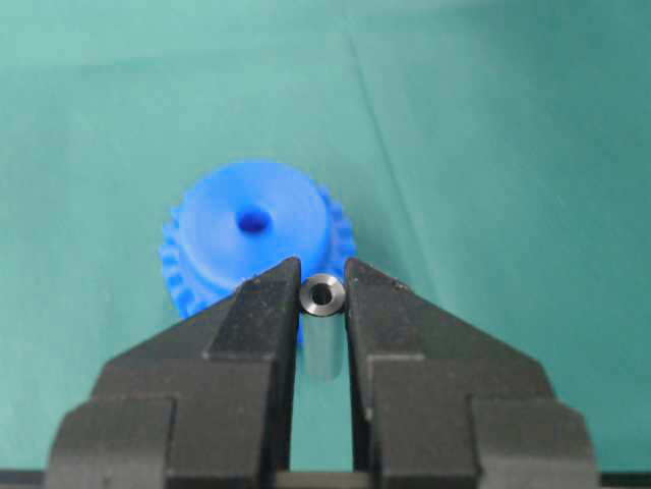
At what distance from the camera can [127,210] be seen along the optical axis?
0.315 meters

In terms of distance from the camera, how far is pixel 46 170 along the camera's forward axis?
12.84 inches

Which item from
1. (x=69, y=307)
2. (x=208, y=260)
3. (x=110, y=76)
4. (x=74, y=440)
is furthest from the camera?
(x=110, y=76)

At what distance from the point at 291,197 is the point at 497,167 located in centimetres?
12.0

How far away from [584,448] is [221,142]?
0.282 metres

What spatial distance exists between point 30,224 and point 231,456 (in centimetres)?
26.6

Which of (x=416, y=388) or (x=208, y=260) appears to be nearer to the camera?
(x=416, y=388)

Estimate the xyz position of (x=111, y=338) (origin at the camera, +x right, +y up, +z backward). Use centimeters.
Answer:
(-8.9, -3.6, -28.0)

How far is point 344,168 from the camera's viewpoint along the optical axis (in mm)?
328

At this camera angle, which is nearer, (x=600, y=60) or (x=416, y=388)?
(x=416, y=388)

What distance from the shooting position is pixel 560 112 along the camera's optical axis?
1.145ft

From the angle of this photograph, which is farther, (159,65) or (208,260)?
(159,65)

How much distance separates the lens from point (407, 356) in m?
0.097

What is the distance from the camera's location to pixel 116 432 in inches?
3.10

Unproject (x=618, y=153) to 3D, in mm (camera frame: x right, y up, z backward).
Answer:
(151, 51, -335)

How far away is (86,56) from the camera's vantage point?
36.8 cm

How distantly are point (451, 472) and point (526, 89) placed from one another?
1.043ft

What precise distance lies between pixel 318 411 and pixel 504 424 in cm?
19.1

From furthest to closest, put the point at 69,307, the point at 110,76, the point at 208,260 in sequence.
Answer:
the point at 110,76, the point at 69,307, the point at 208,260

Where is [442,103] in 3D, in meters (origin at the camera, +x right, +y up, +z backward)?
(0.065, 0.080, -0.351)

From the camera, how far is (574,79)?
362 millimetres

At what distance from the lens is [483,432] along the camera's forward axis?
79 mm

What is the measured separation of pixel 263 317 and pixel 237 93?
26.2 cm
